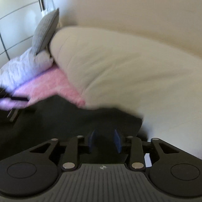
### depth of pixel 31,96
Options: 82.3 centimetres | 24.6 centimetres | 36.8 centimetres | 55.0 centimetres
55.0 centimetres

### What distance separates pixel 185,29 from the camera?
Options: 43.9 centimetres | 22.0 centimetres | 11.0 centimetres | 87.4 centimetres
22.0 centimetres

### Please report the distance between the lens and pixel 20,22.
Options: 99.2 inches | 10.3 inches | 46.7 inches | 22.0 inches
46.7 inches

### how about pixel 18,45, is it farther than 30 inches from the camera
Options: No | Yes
Yes

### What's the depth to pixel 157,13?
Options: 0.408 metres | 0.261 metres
0.261 metres

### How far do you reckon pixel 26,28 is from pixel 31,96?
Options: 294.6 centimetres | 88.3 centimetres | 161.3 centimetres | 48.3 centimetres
161.3 centimetres

